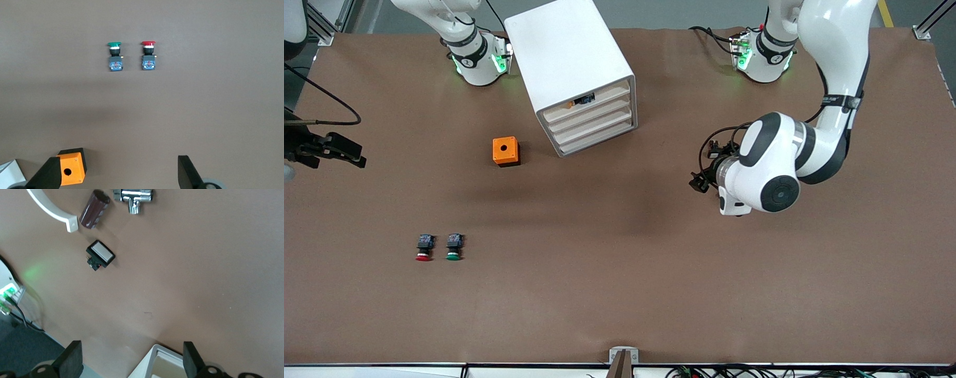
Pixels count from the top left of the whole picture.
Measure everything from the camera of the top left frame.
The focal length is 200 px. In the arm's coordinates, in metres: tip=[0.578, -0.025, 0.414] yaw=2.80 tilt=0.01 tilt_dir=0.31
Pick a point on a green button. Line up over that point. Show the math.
Green button: pixel (114, 55)
Spot straight below the gripper: (129, 89)
Error right in the image ~ -0.038 m
Error up in the image ~ 0.098 m
Image right, in the arm's axes = (cos(yaw), sin(yaw)) = (cos(2.80), sin(2.80)) = (-0.942, 0.335)
Image up, in the arm's axes = (-sin(yaw), cos(yaw)) = (-0.335, -0.942)
Move = error right * image right + error up * image up = -0.038 * (-0.942, 0.335) + 0.098 * (-0.335, -0.942) = (0.003, -0.105) m
New position = tip + move = (0.578, -0.025) + (0.003, -0.105) = (0.581, -0.130) m
Distance to move = sqrt(0.003**2 + (-0.105)**2) = 0.105 m
Lined up already (within 0.02 m)? 0.105 >= 0.02, so no
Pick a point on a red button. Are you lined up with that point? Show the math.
Red button: pixel (147, 55)
Spot straight below the gripper: (129, 89)
Error right in the image ~ 0.051 m
Error up in the image ~ 0.099 m
Image right, in the arm's axes = (cos(yaw), sin(yaw)) = (cos(2.80), sin(2.80)) = (-0.942, 0.335)
Image up, in the arm's axes = (-sin(yaw), cos(yaw)) = (-0.335, -0.942)
Move = error right * image right + error up * image up = 0.051 * (-0.942, 0.335) + 0.099 * (-0.335, -0.942) = (-0.081, -0.076) m
New position = tip + move = (0.578, -0.025) + (-0.081, -0.076) = (0.497, -0.101) m
Distance to move = sqrt((-0.081)**2 + (-0.076)**2) = 0.111 m
Lined up (within 0.02 m)? 0.111 >= 0.02, so no
